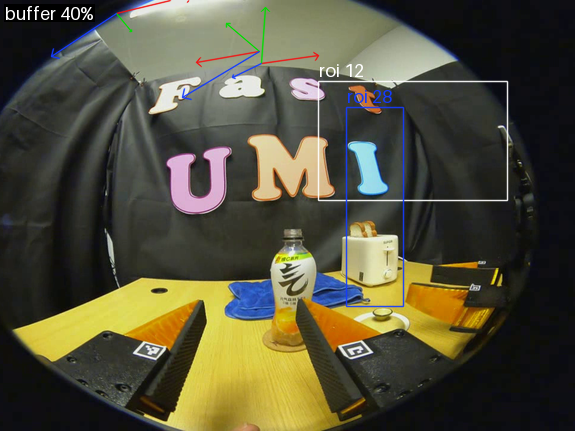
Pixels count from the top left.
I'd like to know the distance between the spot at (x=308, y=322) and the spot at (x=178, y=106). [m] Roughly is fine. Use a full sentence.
The estimated distance from the spot at (x=178, y=106) to the spot at (x=308, y=322) is 1.09 meters.
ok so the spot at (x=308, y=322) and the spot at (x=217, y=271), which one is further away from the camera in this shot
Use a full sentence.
Of the two, the spot at (x=308, y=322) and the spot at (x=217, y=271), the farther is the spot at (x=217, y=271).
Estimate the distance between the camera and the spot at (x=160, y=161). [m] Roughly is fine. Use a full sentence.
The camera is separated from the spot at (x=160, y=161) by 0.69 meters.
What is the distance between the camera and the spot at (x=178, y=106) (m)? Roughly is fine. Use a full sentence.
The spot at (x=178, y=106) appears at a camera distance of 0.71 meters.
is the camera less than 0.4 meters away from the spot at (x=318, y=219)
No
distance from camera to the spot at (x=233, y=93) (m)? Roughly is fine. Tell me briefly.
The depth at the spot at (x=233, y=93) is 0.76 meters.
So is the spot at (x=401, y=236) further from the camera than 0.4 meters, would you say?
Yes
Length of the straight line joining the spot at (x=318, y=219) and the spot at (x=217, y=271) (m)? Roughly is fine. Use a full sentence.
Measured point to point, the spot at (x=318, y=219) and the spot at (x=217, y=271) are 0.48 meters apart.
